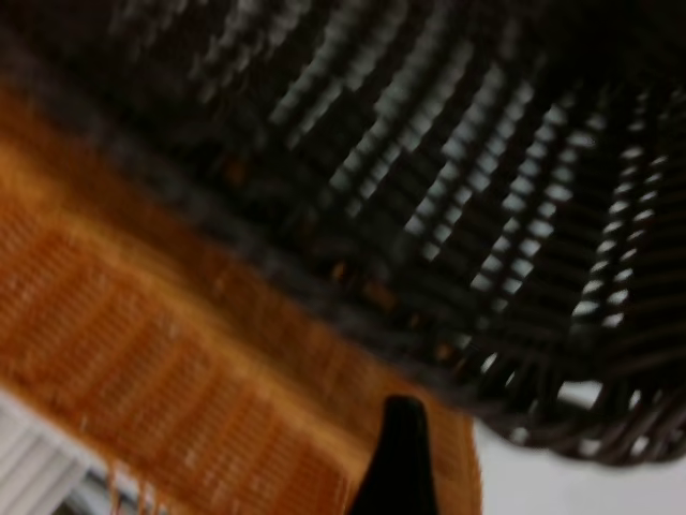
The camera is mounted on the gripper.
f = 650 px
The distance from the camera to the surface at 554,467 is 34.8 centimeters.
